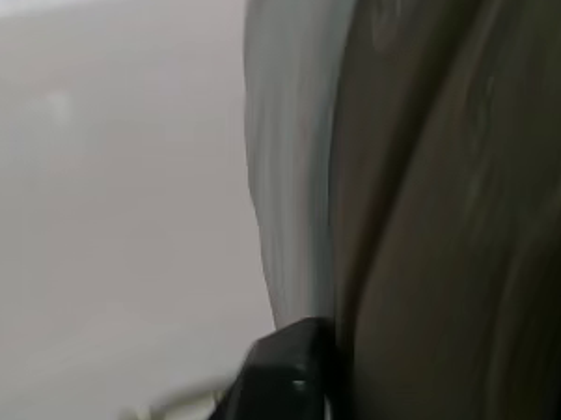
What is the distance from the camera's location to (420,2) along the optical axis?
0.079 metres

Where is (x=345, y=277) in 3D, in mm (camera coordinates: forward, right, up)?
(89, 8, -8)

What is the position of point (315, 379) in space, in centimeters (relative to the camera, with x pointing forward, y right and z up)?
(7.8, 0.4, -1.8)

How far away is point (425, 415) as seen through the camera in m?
0.065

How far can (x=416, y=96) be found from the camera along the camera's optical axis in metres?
0.075

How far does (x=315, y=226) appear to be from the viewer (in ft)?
0.346

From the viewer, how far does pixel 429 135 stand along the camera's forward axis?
71 millimetres

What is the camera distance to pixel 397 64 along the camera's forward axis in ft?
0.266

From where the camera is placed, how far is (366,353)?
2.99 inches

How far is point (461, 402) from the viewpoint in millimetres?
61

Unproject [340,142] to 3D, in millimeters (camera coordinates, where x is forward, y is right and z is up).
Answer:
(96, 8, 8)

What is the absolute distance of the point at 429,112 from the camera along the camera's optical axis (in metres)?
0.072
